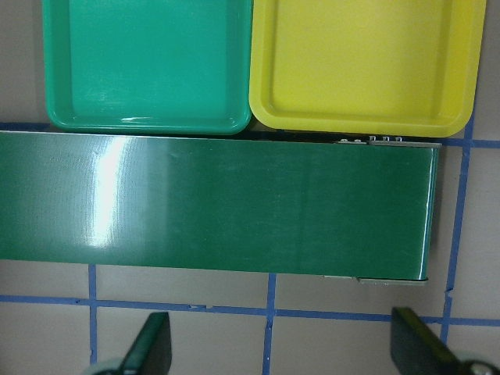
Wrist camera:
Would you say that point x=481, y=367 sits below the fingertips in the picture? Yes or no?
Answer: Yes.
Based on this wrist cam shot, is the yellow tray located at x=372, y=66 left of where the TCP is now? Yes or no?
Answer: no
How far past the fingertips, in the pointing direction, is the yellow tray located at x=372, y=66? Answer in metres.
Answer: Estimated 0.31 m.
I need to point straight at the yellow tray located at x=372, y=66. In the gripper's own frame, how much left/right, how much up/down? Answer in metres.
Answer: Go 0.14 m to the right and 0.17 m up.
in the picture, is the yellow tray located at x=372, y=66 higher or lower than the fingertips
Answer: In the picture, the yellow tray located at x=372, y=66 appears higher than the fingertips.
